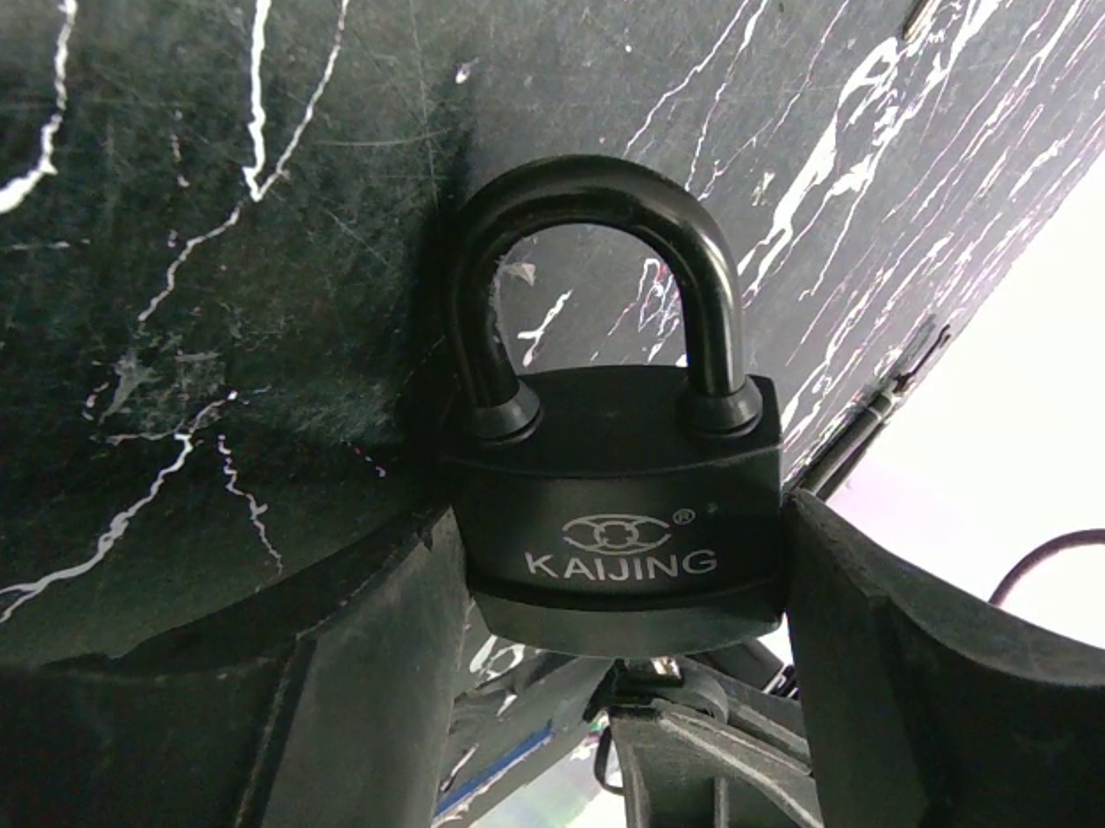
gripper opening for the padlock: 5.1 cm
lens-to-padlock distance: 11.4 cm
